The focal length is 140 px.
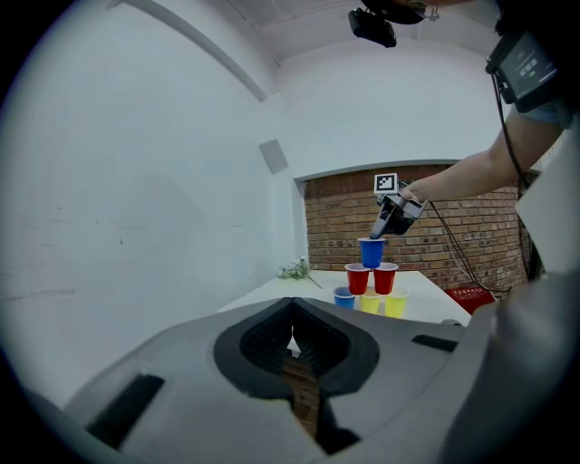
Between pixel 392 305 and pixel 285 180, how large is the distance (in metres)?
0.925

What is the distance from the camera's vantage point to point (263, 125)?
84.4 centimetres

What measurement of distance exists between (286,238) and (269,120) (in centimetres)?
88.8

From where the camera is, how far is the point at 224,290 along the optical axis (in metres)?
0.554

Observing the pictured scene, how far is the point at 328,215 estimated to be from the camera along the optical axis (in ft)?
3.367

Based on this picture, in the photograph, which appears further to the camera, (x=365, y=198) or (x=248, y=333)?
(x=365, y=198)

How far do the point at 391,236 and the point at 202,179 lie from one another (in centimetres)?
115.9

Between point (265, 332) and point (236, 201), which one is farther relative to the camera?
point (236, 201)

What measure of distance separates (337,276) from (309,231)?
47.0 centimetres

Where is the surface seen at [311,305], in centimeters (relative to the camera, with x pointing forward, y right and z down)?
(9.2, 1.5, 5.4)

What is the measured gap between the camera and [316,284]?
63.1 centimetres

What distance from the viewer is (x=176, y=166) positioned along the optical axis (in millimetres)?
397

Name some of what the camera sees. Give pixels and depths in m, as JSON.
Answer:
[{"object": "top blue cup", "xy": [372, 251], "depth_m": 0.334}, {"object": "white table", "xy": [272, 291], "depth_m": 0.586}]

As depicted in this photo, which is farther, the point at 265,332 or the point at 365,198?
the point at 365,198

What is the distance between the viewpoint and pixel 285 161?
909 mm

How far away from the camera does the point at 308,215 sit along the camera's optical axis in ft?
3.591

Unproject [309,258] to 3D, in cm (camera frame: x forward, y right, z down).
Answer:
(109.4, 15.8, 21.8)

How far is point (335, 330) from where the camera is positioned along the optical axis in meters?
0.062
